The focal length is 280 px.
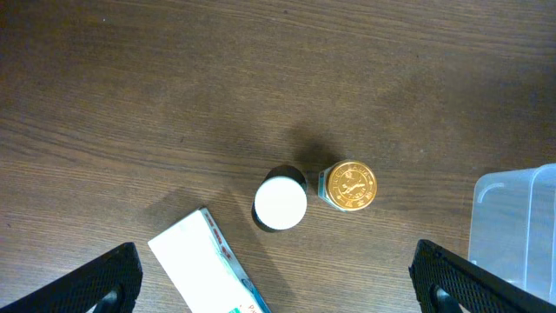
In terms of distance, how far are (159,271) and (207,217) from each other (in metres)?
0.073

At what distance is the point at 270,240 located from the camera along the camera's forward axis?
265 mm

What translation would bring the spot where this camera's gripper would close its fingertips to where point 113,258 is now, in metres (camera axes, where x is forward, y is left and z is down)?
(-0.014, 0.047, -0.004)

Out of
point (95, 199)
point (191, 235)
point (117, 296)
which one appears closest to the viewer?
point (117, 296)

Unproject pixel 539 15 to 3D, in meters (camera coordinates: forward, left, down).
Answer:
(0.295, -0.275, -0.150)

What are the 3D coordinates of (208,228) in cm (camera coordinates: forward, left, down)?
(23.6, 6.0, 5.9)

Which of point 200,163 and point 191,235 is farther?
point 200,163

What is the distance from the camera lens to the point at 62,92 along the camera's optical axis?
280 millimetres

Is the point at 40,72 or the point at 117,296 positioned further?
the point at 40,72

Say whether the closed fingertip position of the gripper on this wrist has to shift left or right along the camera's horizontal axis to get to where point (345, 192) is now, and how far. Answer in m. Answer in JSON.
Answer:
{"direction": "right", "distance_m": 0.052}

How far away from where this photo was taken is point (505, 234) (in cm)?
24.0

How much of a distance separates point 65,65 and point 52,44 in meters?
0.027

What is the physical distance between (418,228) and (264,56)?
22.6cm

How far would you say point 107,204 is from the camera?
0.876ft

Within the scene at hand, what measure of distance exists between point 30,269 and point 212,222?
176 millimetres

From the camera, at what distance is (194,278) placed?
229 millimetres

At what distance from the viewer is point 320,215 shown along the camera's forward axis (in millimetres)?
268

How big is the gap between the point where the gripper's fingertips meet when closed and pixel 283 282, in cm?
18.4

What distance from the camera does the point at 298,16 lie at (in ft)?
0.959

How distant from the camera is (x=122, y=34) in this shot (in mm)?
288

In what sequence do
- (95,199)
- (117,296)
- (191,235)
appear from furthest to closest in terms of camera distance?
(95,199)
(191,235)
(117,296)

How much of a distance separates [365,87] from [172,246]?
9.16 inches

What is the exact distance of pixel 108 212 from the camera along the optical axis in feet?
0.873

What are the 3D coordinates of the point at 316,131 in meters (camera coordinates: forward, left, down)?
(0.278, -0.037, -0.025)

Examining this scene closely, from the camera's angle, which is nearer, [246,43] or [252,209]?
[252,209]

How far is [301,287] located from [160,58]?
0.263 meters

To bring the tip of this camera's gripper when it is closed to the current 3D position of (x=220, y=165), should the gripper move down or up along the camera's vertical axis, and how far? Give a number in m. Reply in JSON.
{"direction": "up", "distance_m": 0.026}
